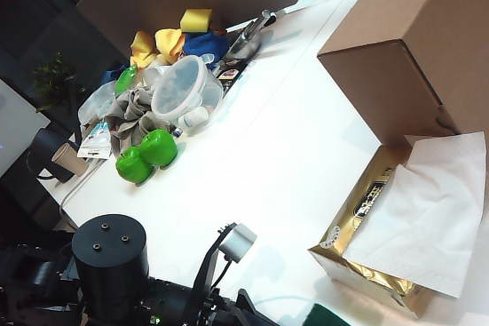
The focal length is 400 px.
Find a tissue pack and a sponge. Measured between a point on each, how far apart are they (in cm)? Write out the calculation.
Tissue pack: at (403, 295), depth: about 30.8 cm
Sponge: at (196, 19), depth: about 105.6 cm
Offset in the image plane: about 56.5 cm
Depth offset = 105.6 - 30.8 = 74.8 cm
Straight-line distance = sqrt(offset in the image plane^2 + depth offset^2) = sqrt(56.5^2 + 74.8^2) = 93.7 cm
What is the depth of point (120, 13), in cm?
141.3
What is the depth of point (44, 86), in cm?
164.1
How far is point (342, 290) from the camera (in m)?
0.400
